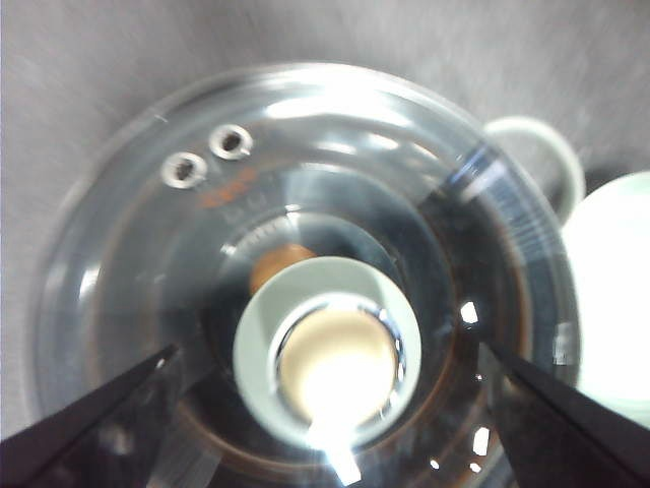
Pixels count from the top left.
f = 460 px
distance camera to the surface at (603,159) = 15.0 inches
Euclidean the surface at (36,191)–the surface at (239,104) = 8.5 inches
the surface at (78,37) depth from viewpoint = 13.4 inches
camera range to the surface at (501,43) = 14.8 inches
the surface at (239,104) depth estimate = 7.9 inches
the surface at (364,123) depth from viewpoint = 8.9 inches
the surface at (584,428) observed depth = 3.2 inches
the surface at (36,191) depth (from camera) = 13.0 inches
